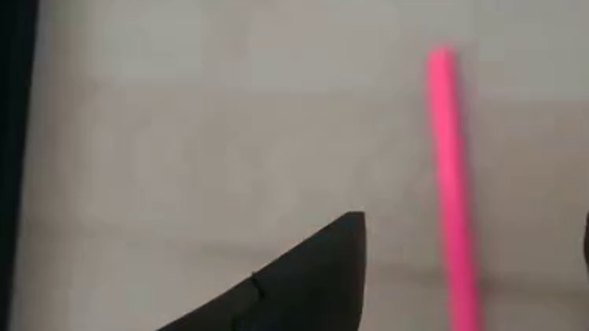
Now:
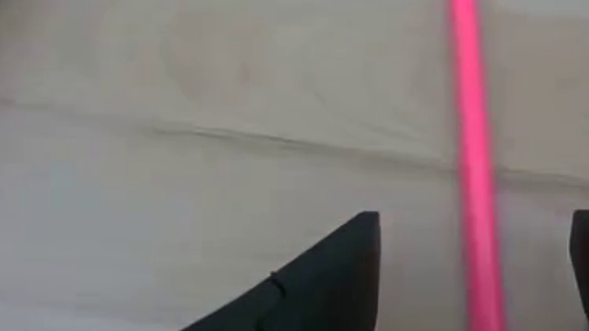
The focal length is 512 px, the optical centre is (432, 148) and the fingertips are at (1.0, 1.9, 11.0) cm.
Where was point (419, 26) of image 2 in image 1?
[402, 129]
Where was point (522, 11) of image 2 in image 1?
[506, 103]
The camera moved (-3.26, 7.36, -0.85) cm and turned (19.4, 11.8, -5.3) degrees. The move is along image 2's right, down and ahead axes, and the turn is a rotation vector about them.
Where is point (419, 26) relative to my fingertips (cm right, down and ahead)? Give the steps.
Same point in image 1: (402, 129)
Lens distortion: small
Corrected for the turn = (402, 129) rotated by (-19.4, -11.8, 5.3) degrees = (282, 302)
Shift in y = 302 - 26 = 276 px
Pixels from centre = 302 - 148 = 154 px
Depth = (focal length × move down - pixels from centre × move ahead) / shift = (512 × 7.36 - 154 × (-0.85)) / 276 = (3768.32 - (-130.9)) / 276 = 3899.22 / 276 = 14.1 cm
Right of the camera = (x - centre x) × depth / focal length = (419 - 432) × 14.1 / 512 = -0.4 cm
Down from the camera = (y - centre y) × depth / focal length = (26 - 148) × 14.1 / 512 = -3.4 cm
Offset = (right, down, depth) - fingertips = (-0.4, -3.4, 14.1) - (1.0, 1.9, 11.0) = (-1.4, -5.3, 3.1) cm
Between the fingers? no
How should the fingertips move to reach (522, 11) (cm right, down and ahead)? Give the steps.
Same point in image 1: (506, 103)
Lens distortion: small
Corrected for the turn = (506, 103) rotated by (-19.4, -11.8, 5.3) degrees = (395, 282)
Shift in y = 282 - 11 = 271 px
Pixels from centre = 282 - 148 = 134 px
Depth = (focal length × move down - pixels from centre × move ahead) / shift = (512 × 7.36 - 134 × (-0.85)) / 271 = (3768.32 - (-113.9)) / 271 = 3882.22 / 271 = 14.3 cm
Right of the camera = (x - centre x) × depth / focal length = (522 - 432) × 14.3 / 512 = 2.5 cm
Down from the camera = (y - centre y) × depth / focal length = (11 - 148) × 14.3 / 512 = -3.8 cm
Offset = (right, down, depth) - fingertips = (2.5, -3.8, 14.3) - (1.0, 1.9, 11.0) = (1.5, -5.7, 3.3) cm
Between the fingers? no
